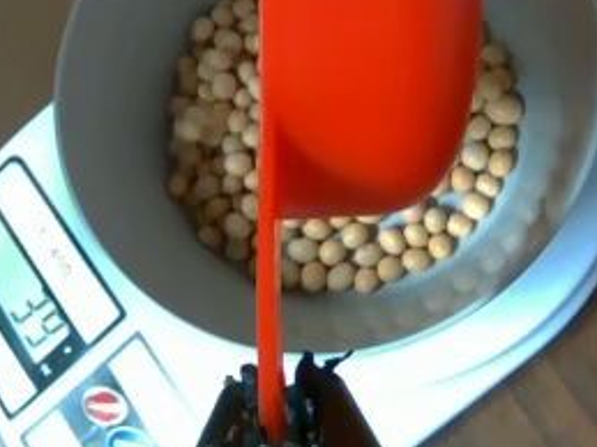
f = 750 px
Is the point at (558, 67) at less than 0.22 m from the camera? Yes
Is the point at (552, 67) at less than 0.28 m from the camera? Yes
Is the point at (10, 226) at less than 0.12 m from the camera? No
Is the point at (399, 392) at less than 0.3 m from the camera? Yes
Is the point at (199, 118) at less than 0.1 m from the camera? No
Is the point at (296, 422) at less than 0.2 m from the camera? Yes
